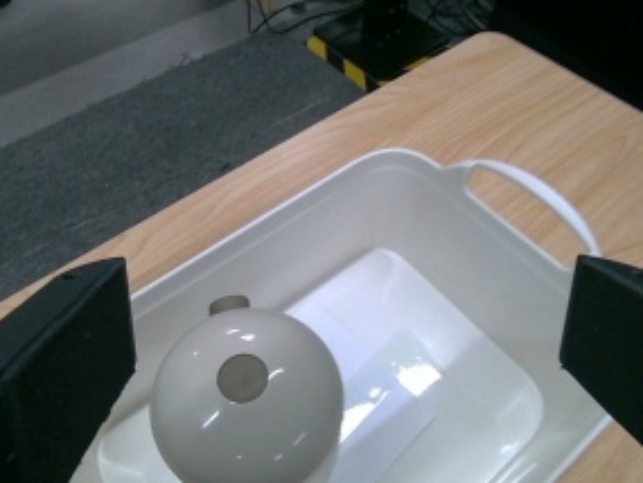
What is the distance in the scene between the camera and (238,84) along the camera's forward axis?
141.2cm

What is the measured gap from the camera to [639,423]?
82mm

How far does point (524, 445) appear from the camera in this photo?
0.29m

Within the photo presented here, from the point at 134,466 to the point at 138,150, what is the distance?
1.11m

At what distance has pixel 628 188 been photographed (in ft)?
1.32

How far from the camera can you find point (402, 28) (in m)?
1.49

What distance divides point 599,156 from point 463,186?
0.22 meters

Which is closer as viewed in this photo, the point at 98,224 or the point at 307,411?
the point at 307,411

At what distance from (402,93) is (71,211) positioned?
95.7 centimetres

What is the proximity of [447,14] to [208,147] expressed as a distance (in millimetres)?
955

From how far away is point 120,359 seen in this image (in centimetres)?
8.8

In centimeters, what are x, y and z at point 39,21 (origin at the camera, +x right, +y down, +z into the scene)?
(-93.1, -72.6, 156.3)

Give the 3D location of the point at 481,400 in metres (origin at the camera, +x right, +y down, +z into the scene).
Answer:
(0.097, 0.097, 0.302)

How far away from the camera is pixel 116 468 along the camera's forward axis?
0.27 m

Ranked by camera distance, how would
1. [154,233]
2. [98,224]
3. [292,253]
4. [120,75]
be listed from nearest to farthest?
[292,253] → [154,233] → [98,224] → [120,75]

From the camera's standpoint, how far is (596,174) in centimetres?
41.1

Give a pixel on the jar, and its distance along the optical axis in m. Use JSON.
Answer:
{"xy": [249, 411], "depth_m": 0.134}

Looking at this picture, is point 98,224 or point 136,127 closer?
point 98,224
